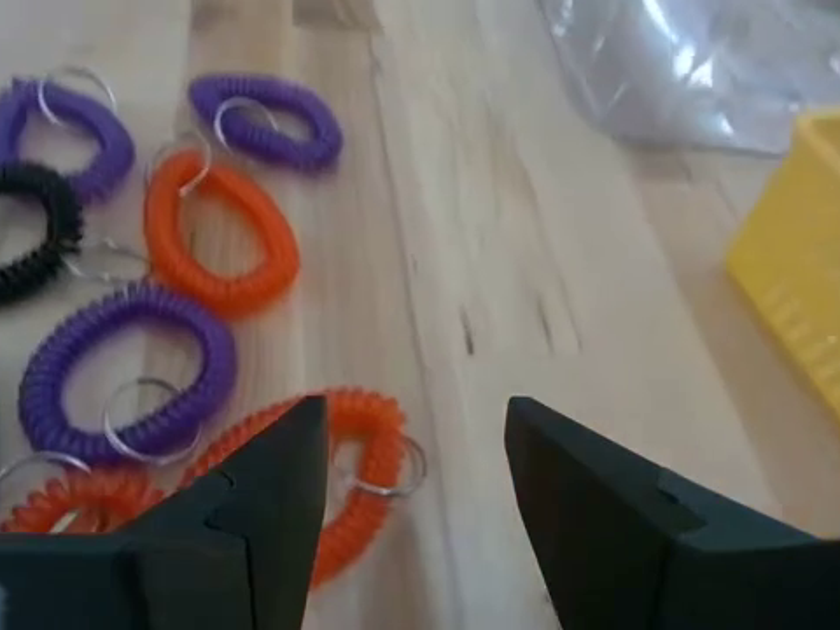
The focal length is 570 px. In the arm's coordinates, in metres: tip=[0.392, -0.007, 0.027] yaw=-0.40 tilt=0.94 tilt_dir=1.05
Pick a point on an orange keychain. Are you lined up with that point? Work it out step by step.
Orange keychain: at (235, 296)
Going straight down, the gripper lands at: (378, 479)
Offset right in the image ≈ -0.040 m
Offset up in the image ≈ 0.049 m
Image right, in the arm's axes = (cos(yaw), sin(yaw)) = (cos(-0.40), sin(-0.40)) = (0.921, -0.389)
Image up, in the arm's axes = (-sin(yaw), cos(yaw)) = (0.389, 0.921)
Move = offset right × image right + offset up × image up = -0.040 × (0.921, -0.389) + 0.049 × (0.389, 0.921) = (-0.018, 0.061) m
New position = tip + move = (0.392, -0.007) + (-0.018, 0.061) = (0.374, 0.054) m
Length of the move = √((-0.018)² + 0.061²) = 0.064 m
Lined up (within 0.02 m)? 0.064 ≥ 0.02, so no
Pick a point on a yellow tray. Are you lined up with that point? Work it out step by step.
Yellow tray: at (826, 251)
Going straight down, the gripper lands at: (378, 479)
Offset right in the image ≈ 0.126 m
Offset up in the image ≈ 0.062 m
Image right, in the arm's axes = (cos(yaw), sin(yaw)) = (cos(-0.40), sin(-0.40)) = (0.921, -0.389)
Image up, in the arm's axes = (-sin(yaw), cos(yaw)) = (0.389, 0.921)
Move = offset right × image right + offset up × image up = 0.126 × (0.921, -0.389) + 0.062 × (0.389, 0.921) = (0.140, 0.008) m
New position = tip + move = (0.392, -0.007) + (0.140, 0.008) = (0.532, 0.001) m
Length of the move = √(0.140² + 0.008²) = 0.140 m
Lined up (within 0.02 m)? 0.140 ≥ 0.02, so no
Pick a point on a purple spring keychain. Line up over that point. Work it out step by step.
Purple spring keychain: at (219, 93)
Going straight down, the gripper lands at: (378, 479)
Offset right in the image ≈ -0.057 m
Offset up in the image ≈ 0.135 m
Image right, in the arm's axes = (cos(yaw), sin(yaw)) = (cos(-0.40), sin(-0.40)) = (0.921, -0.389)
Image up, in the arm's axes = (-sin(yaw), cos(yaw)) = (0.389, 0.921)
Move = offset right × image right + offset up × image up = -0.057 × (0.921, -0.389) + 0.135 × (0.389, 0.921) = (0.000, 0.147) m
New position = tip + move = (0.392, -0.007) + (0.000, 0.147) = (0.392, 0.140) m
Length of the move = √(0.000² + 0.147²) = 0.147 m
Lined up before moving (within 0.02 m)? 0.147 ≥ 0.02, so no
